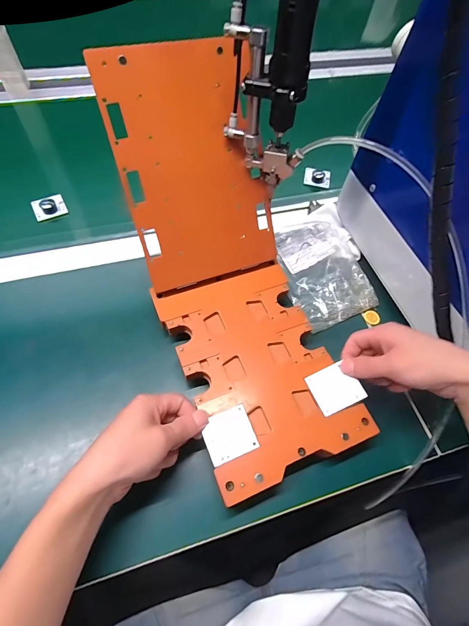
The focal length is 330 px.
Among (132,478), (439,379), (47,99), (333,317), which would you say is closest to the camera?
(132,478)

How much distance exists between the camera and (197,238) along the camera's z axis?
37.5 centimetres

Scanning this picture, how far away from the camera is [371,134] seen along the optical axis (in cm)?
38.8

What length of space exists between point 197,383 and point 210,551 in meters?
0.34

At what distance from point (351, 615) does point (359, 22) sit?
1666mm

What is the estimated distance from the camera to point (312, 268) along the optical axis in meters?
0.45

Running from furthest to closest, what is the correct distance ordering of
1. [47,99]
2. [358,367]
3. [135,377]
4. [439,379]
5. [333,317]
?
[47,99] → [333,317] → [135,377] → [358,367] → [439,379]

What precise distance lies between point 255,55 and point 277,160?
0.293 feet

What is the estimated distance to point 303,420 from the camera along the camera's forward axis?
1.079 feet

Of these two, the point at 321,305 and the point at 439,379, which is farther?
the point at 321,305

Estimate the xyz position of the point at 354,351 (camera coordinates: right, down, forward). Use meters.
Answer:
(0.128, 0.041, 0.347)

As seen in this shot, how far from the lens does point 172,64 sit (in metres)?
0.31

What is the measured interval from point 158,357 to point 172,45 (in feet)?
1.04

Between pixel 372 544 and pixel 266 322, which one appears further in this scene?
pixel 372 544

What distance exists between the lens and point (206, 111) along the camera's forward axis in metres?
0.33

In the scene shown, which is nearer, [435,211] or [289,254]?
[435,211]

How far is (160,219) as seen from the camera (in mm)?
353

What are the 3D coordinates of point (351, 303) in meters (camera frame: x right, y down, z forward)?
(0.155, -0.013, 0.431)

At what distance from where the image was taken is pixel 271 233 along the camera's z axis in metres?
0.40

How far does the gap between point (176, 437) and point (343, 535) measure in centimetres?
37.8

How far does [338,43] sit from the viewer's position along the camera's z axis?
1256 mm

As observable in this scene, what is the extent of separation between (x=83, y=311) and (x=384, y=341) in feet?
1.16

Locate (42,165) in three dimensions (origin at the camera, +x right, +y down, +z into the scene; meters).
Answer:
(-0.445, -0.342, 0.755)
